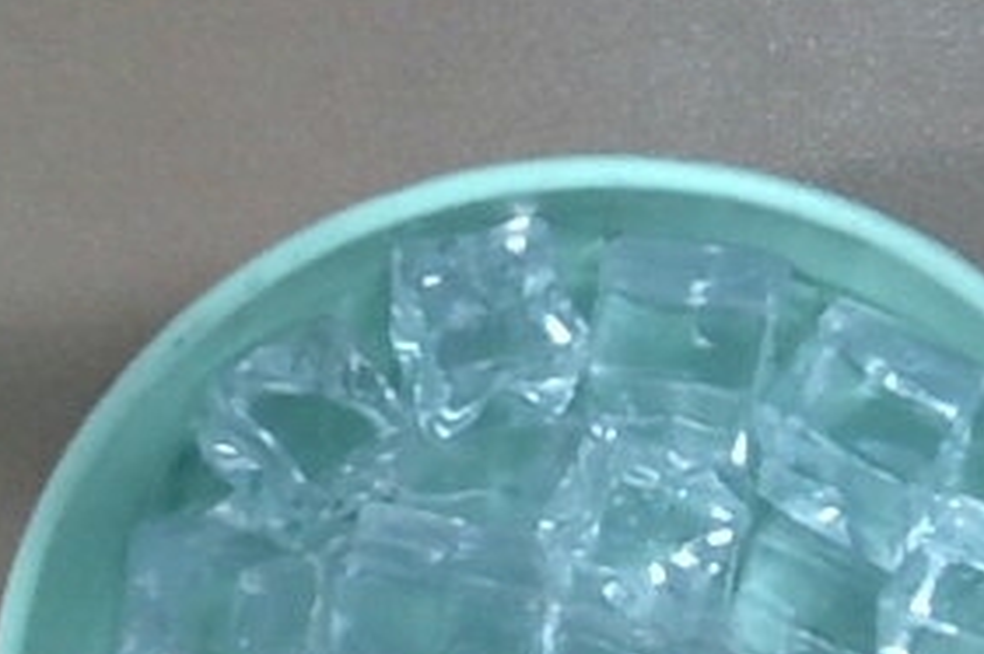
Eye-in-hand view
Estimate depth: the ice at (x=863, y=421).
[a] 43.4 centimeters
[b] 26.5 centimeters
[c] 16.1 centimeters
[c] 16.1 centimeters
Determine whether the ice at (x=863, y=421) is narrower than 3.8 centimeters.
[a] Yes
[b] No
[a] Yes
